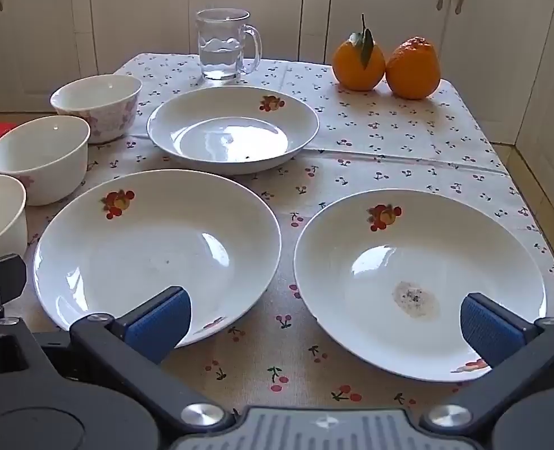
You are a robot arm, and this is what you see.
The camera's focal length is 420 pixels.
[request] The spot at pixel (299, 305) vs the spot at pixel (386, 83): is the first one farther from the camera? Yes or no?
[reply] No.
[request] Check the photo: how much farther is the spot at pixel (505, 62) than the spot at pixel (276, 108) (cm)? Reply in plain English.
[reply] Around 71.2 cm, I think.
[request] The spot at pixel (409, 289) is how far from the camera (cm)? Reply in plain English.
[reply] Depth: 29.9 cm.
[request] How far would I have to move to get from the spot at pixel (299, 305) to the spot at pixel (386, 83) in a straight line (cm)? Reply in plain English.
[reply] It comes to 46.8 cm.
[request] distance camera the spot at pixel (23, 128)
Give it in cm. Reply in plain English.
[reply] 37.9 cm.
